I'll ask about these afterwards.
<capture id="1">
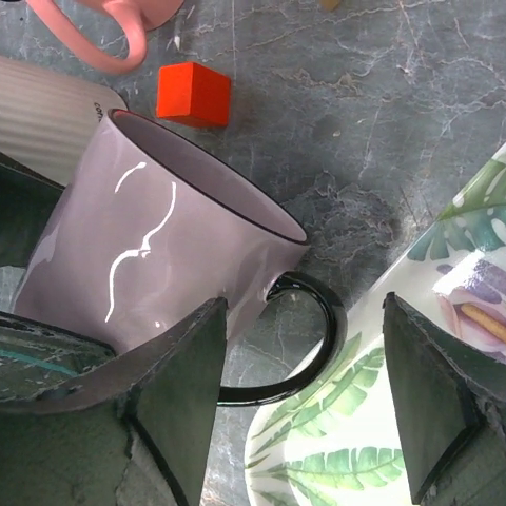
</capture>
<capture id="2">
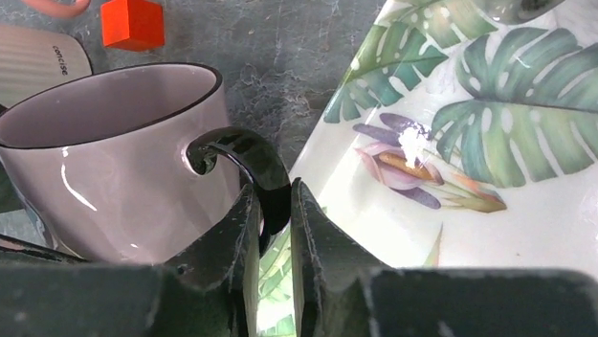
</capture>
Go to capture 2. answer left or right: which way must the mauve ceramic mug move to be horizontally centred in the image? right
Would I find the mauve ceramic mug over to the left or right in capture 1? left
